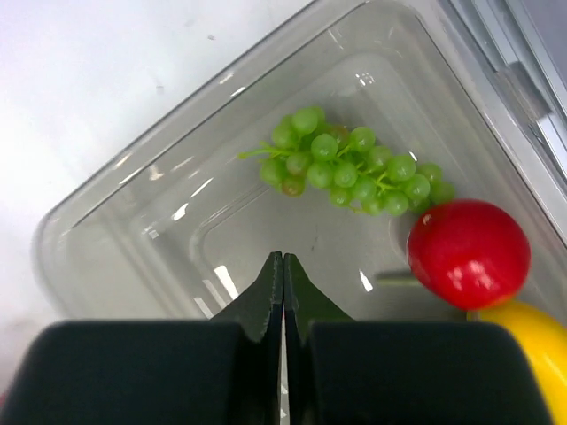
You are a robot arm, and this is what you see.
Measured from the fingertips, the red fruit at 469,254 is 5.3 inches away.
